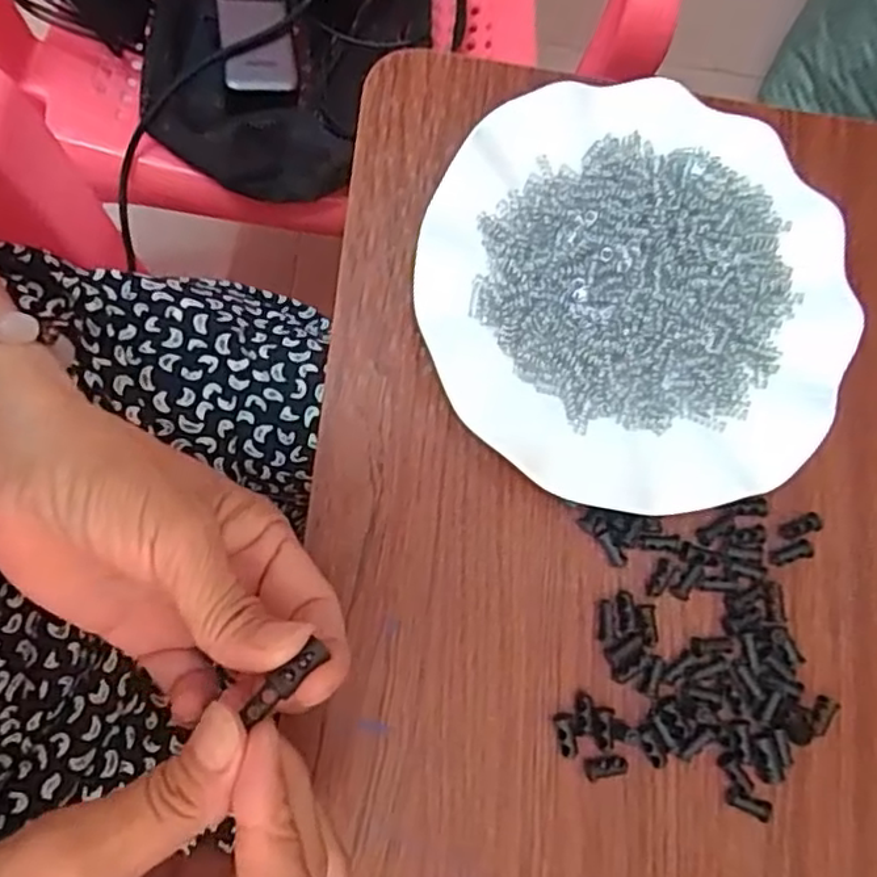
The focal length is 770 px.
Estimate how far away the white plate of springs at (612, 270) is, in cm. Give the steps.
Edge pixels: (412, 302), (859, 302)
Physical span ≈ 19.4 cm
Span in the image = 859 - 412 = 447 px
Distance from the camera = focal length · physical span / span in the image = 770 · 19.4 / 447 = 33.4 cm
